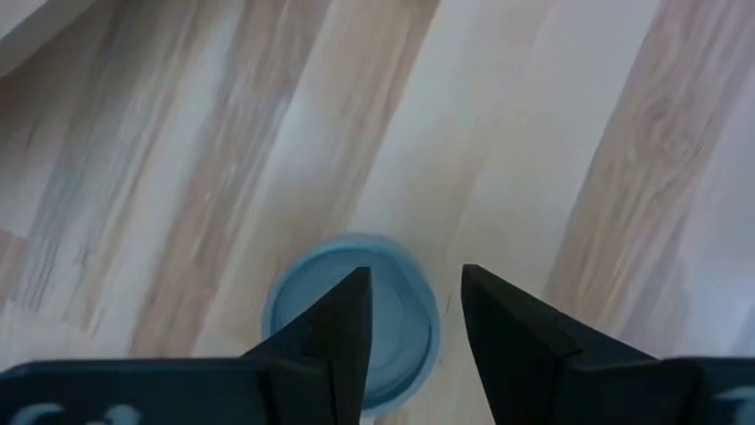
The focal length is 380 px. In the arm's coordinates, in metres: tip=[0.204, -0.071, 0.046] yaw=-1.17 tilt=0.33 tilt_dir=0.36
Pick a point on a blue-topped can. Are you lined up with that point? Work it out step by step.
Blue-topped can: at (399, 313)
Going straight down, the gripper lands at: (399, 250)
Offset right in the picture ≈ -0.001 m
Offset up in the picture ≈ -0.028 m
Picture right, in the arm's axes = (cos(yaw), sin(yaw)) = (cos(-1.17), sin(-1.17)) = (0.390, -0.921)
Picture up, in the arm's axes = (-sin(yaw), cos(yaw)) = (0.921, 0.390)
Move = offset right * picture right + offset up * picture up = -0.001 * (0.390, -0.921) + (-0.028) * (0.921, 0.390) = (-0.026, -0.010) m
New position = tip + move = (0.204, -0.071) + (-0.026, -0.010) = (0.178, -0.081) m
Distance to move = sqrt((-0.026)^2 + (-0.010)^2) = 0.028 m
Lined up (within 0.02 m)? 0.028 >= 0.02, so no
